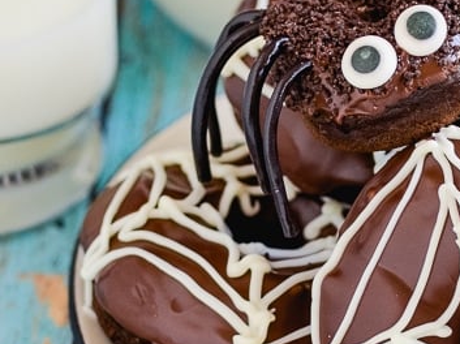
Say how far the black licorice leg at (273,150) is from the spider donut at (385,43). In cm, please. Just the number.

3.8

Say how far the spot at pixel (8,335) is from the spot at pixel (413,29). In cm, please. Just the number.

16.4

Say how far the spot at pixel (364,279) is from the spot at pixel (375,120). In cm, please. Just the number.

3.6

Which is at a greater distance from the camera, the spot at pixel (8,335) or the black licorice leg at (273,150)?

spot at pixel (8,335)

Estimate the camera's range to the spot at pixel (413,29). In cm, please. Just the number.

44.8

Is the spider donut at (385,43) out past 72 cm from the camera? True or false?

False.

